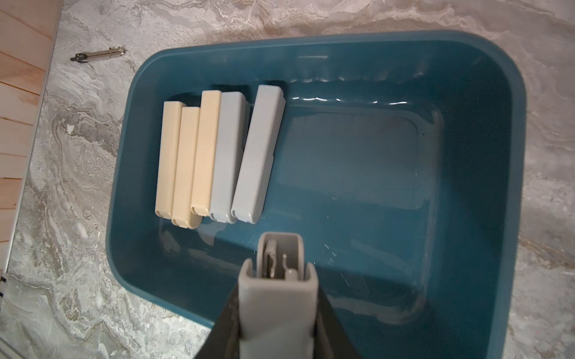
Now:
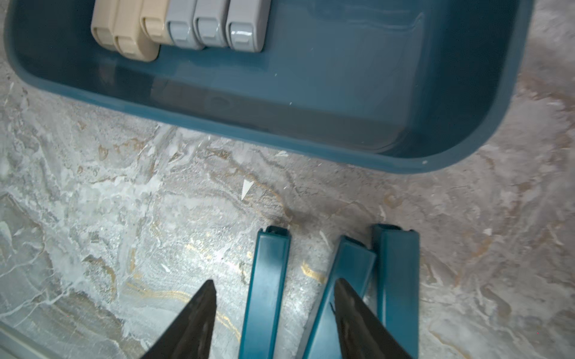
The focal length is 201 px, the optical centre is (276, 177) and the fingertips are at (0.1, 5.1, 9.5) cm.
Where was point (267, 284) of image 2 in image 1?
out of view
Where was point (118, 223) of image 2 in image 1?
[185, 353]
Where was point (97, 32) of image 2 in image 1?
[159, 212]
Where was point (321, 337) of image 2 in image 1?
out of view
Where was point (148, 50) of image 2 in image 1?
[195, 222]
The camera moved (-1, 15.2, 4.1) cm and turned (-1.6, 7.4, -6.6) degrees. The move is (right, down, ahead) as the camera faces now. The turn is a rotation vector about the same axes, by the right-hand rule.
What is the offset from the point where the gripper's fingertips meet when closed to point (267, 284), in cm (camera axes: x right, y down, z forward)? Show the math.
In image 1: out of view, so can't triangulate
Estimated depth ≈ 15.6 cm
Right of the camera ≈ -0.7 cm
Down from the camera ≈ 7.8 cm
From the fingertips = (right, down, depth) - fingertips = (-0.7, 7.8, 15.6) - (0.1, 5.1, 9.5) = (-0.8, 2.7, 6.1) cm
Between the fingers? no
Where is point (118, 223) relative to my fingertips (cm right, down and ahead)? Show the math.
In image 1: (185, 353)
Lens distortion: small, but non-square pixels can throw off triangulation
Estimated depth ≈ 21.8 cm
Right of the camera ≈ -17.2 cm
Down from the camera ≈ 4.7 cm
From the fingertips = (right, down, depth) - fingertips = (-17.2, 4.7, 21.8) - (0.1, 5.1, 9.5) = (-17.3, -0.4, 12.3) cm
Between the fingers? no
